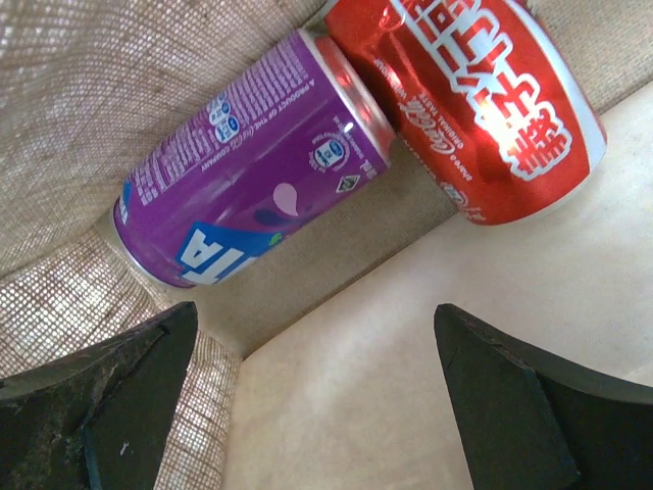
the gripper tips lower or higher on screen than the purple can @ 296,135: lower
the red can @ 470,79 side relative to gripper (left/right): right
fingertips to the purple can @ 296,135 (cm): 6
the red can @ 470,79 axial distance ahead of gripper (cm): 5
